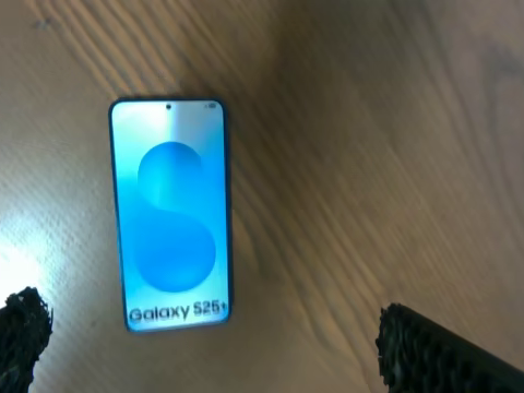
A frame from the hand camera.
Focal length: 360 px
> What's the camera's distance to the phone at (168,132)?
It's about 0.23 meters away.
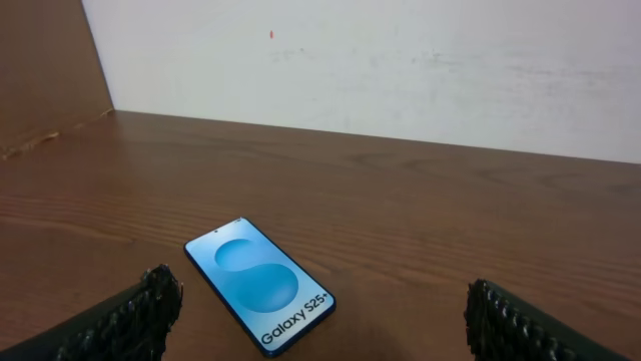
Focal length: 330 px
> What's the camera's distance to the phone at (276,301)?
It's about 0.28 meters away.
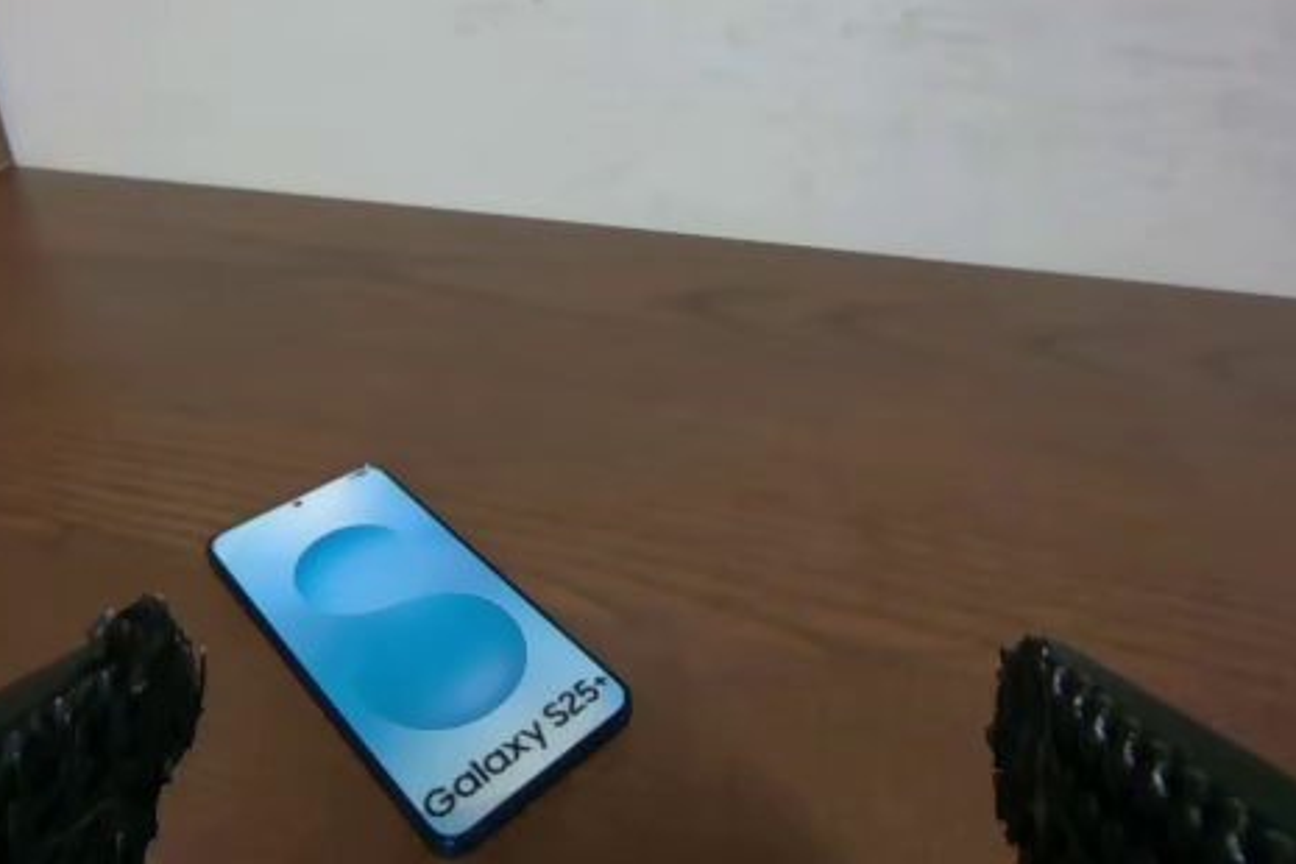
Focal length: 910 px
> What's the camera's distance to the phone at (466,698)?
It's about 0.28 meters away.
